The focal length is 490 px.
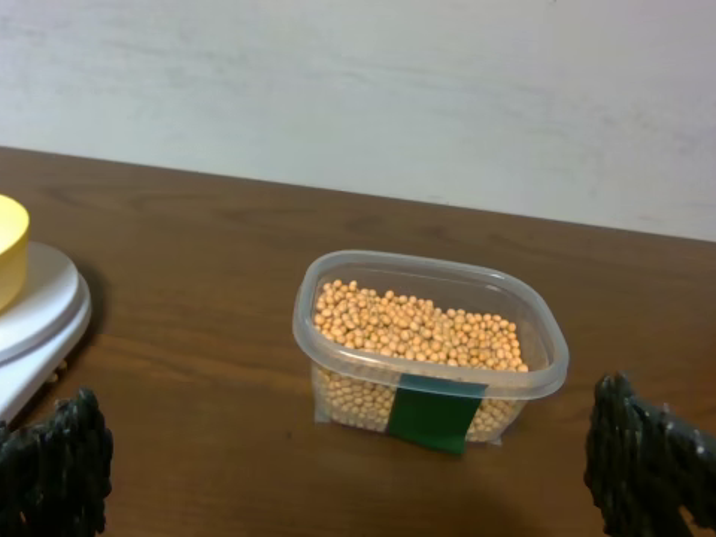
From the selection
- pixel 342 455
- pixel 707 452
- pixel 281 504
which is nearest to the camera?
pixel 707 452

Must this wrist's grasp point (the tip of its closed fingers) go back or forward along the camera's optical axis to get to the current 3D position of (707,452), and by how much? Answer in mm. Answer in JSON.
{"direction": "back", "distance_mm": 25}

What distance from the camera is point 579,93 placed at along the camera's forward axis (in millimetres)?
553

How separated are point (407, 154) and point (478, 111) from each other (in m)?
0.093

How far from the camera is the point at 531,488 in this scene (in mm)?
283

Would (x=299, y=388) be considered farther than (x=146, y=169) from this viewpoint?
No

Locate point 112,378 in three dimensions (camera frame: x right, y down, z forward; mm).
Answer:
(-160, 72, 308)

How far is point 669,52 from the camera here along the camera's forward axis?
1.744 ft

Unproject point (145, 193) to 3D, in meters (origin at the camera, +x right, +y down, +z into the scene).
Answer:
(-0.243, -0.086, 0.541)

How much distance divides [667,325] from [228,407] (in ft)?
1.283

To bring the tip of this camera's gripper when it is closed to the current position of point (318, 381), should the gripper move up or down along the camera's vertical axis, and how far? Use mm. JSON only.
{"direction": "down", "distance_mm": 31}

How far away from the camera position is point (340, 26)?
52.0cm

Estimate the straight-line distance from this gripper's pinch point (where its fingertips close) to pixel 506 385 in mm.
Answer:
177

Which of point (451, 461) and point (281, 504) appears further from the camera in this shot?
point (451, 461)

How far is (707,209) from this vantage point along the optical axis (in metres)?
0.623

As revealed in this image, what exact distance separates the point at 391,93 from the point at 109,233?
0.340 metres

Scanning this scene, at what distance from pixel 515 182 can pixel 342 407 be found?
428 millimetres

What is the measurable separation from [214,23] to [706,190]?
0.618 meters

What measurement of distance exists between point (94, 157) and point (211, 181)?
0.513 feet

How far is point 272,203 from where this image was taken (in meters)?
0.559

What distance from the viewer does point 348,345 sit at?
279 millimetres

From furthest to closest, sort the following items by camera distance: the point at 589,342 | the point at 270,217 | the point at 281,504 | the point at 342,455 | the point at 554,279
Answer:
the point at 270,217 > the point at 554,279 > the point at 589,342 > the point at 342,455 > the point at 281,504

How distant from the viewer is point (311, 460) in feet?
0.915

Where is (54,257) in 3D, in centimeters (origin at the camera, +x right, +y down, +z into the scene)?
(-22.5, -0.8, 34.6)

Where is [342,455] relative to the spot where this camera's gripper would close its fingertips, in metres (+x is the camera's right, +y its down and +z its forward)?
(-0.005, 0.076, 0.189)

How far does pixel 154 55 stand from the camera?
535 mm

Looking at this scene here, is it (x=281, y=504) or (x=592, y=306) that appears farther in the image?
(x=592, y=306)
